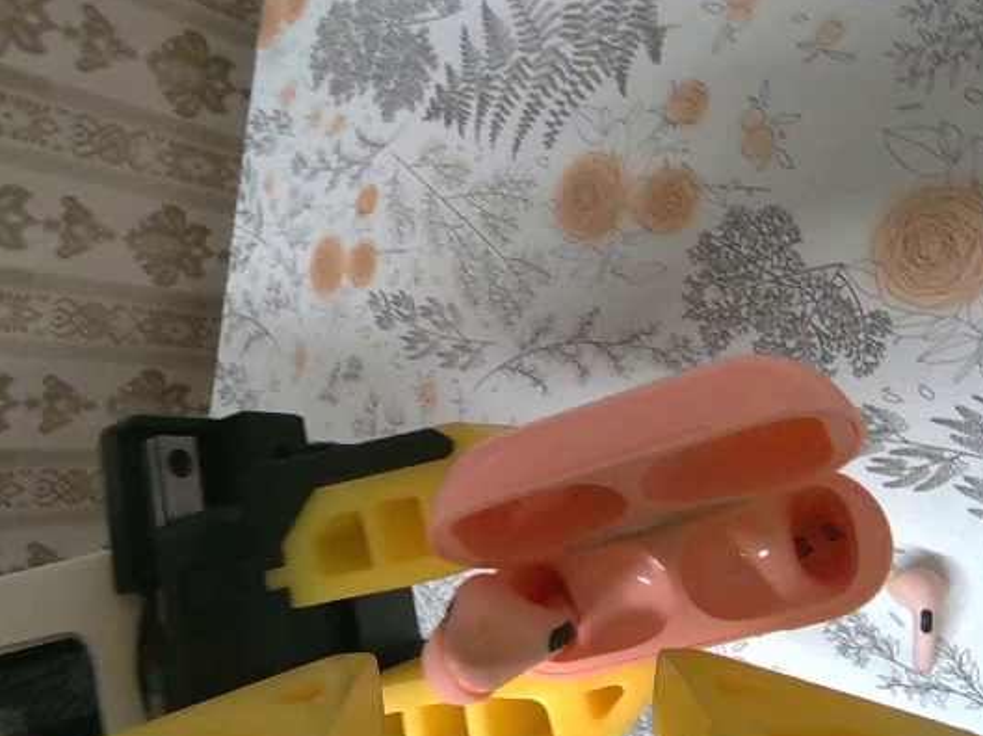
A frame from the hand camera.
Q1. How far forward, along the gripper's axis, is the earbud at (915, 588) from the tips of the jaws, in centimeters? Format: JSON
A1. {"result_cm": 11.2}

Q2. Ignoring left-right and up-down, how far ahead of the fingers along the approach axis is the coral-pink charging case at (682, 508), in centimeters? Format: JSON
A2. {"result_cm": 1.7}

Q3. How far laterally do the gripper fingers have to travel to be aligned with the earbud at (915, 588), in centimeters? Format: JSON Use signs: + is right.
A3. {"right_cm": 12.9}

